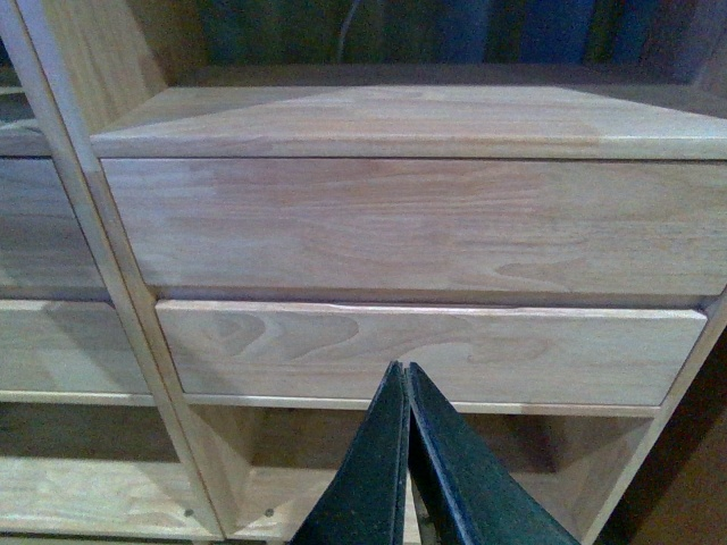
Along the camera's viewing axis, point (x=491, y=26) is 68 centimetres out.
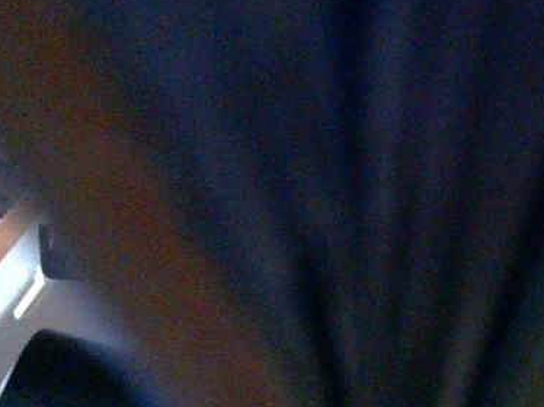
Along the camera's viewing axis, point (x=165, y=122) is 7 centimetres out.
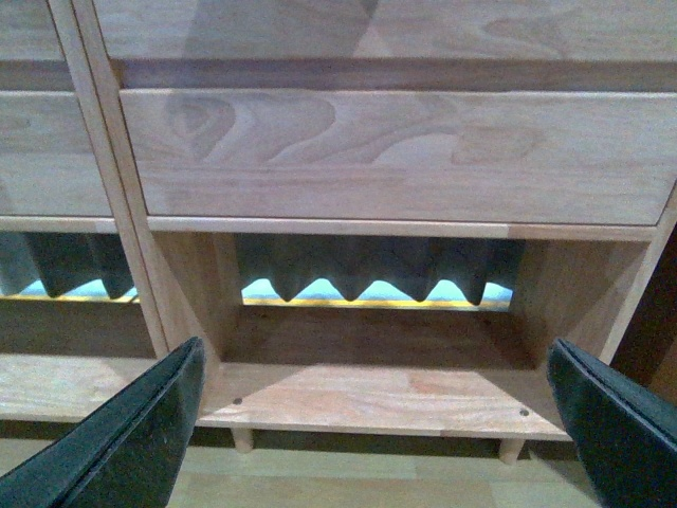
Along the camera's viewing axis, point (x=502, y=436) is 65 centimetres out.
